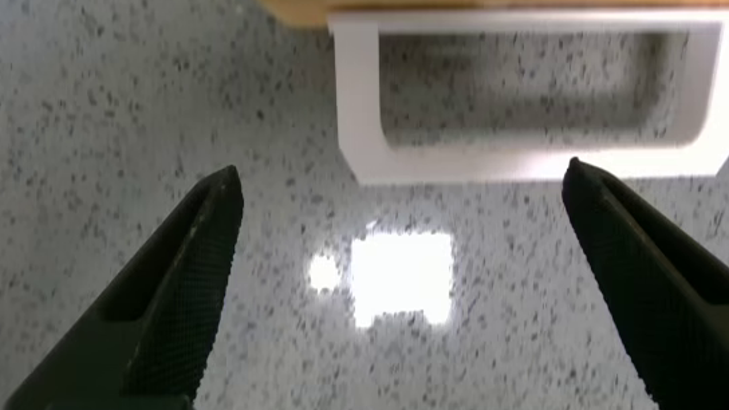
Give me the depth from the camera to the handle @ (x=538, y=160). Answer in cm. 15.3 cm
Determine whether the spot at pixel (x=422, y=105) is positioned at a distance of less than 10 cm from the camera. no
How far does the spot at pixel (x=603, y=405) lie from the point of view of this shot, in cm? 23.1 cm
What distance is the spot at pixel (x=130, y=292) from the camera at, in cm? 7.8 cm
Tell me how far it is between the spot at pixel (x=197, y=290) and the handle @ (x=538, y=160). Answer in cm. 12.0 cm
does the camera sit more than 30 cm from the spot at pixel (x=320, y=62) no
